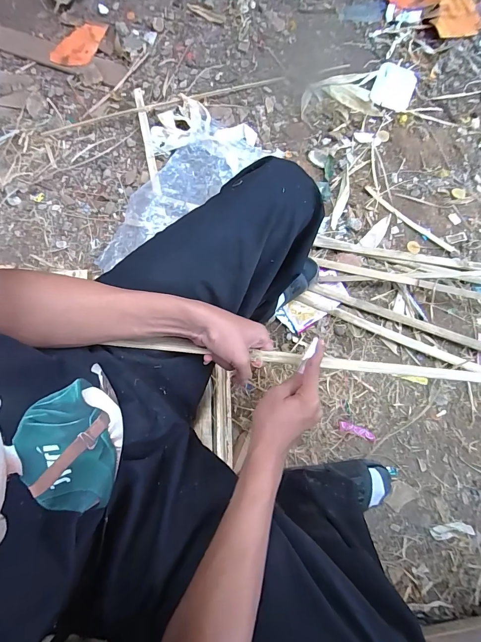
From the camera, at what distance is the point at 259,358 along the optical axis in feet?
1.400

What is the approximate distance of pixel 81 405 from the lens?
1.032ft

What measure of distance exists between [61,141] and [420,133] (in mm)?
1081

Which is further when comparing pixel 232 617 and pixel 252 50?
pixel 252 50

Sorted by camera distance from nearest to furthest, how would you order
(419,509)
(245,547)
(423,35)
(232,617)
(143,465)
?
1. (232,617)
2. (245,547)
3. (143,465)
4. (419,509)
5. (423,35)

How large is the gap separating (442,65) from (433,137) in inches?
10.86

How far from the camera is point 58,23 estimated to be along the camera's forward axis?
1.093 m

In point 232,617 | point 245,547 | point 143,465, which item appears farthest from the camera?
point 143,465

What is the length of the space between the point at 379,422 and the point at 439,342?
0.857 feet

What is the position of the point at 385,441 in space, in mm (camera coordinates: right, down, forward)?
(346, 289, 786)

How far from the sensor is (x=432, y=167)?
0.953 metres

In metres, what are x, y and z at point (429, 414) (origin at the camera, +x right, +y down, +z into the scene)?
(0.460, 0.227, 0.801)

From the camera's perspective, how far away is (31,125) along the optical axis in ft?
3.370

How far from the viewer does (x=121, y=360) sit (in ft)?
1.282

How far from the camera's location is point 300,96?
102.1cm

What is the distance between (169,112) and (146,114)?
7.4 cm

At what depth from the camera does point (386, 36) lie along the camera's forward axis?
1.060m

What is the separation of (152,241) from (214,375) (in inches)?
9.14

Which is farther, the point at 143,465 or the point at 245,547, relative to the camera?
the point at 143,465

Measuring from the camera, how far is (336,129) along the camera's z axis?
995mm

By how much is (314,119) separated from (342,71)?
0.658 ft

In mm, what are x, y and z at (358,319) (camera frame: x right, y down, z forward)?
(300, -4, 838)

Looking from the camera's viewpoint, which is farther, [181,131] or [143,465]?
[181,131]
